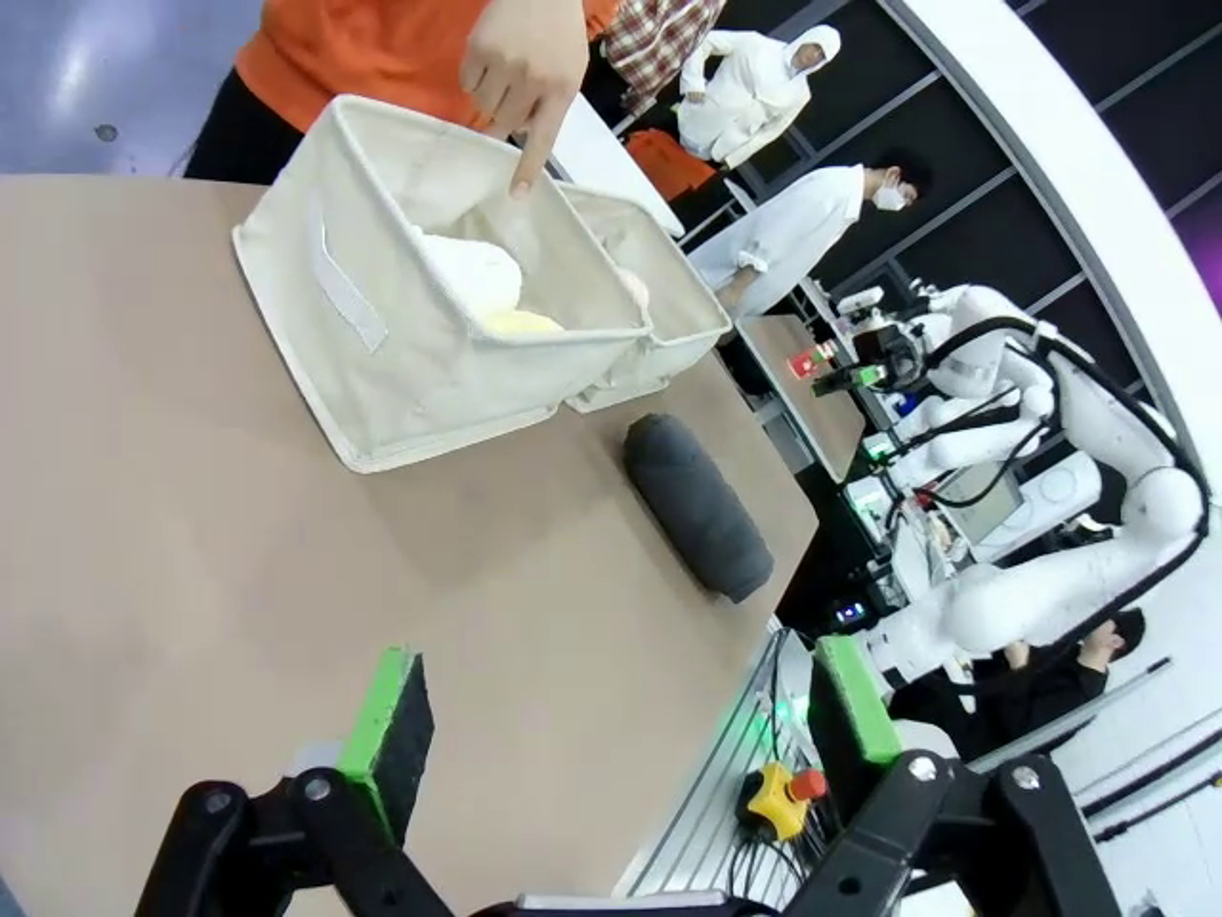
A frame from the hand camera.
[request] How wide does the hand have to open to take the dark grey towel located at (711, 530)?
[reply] 7.9 cm
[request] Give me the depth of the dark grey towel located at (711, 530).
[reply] 67.8 cm
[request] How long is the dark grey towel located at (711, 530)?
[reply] 21.0 cm
